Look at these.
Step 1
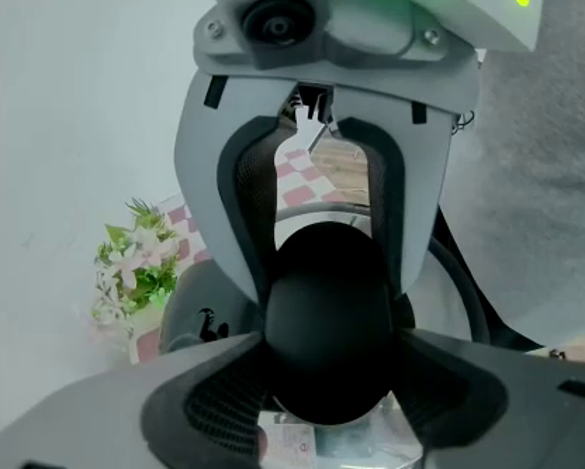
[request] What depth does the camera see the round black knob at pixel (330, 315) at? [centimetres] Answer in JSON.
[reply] {"answer_cm": 8.6}
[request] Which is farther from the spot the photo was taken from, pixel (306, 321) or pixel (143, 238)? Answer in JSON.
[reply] {"answer": "pixel (143, 238)"}
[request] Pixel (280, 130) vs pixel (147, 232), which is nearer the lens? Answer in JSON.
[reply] {"answer": "pixel (280, 130)"}
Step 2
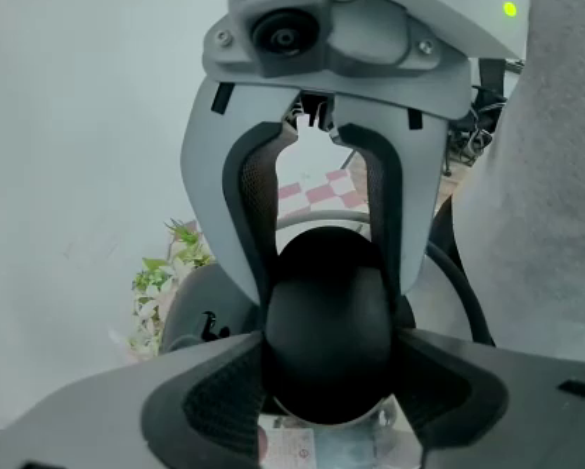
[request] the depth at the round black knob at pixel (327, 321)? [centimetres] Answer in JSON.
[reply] {"answer_cm": 8.4}
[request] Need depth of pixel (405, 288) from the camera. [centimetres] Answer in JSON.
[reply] {"answer_cm": 10.6}
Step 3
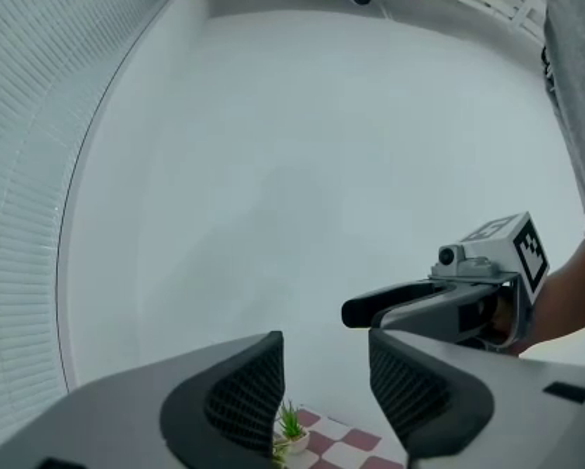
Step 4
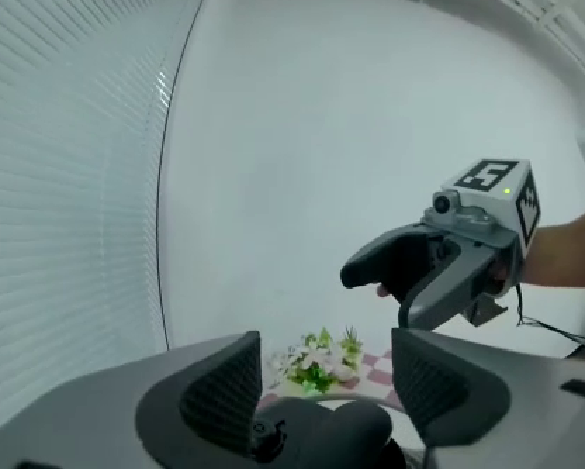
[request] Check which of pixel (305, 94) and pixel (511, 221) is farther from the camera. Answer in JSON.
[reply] {"answer": "pixel (305, 94)"}
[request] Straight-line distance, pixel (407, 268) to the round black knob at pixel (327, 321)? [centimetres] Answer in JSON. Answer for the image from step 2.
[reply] {"answer_cm": 5.7}
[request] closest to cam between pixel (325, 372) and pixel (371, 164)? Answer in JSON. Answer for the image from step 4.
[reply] {"answer": "pixel (325, 372)"}
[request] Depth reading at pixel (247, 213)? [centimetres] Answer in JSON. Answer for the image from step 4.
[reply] {"answer_cm": 80.1}
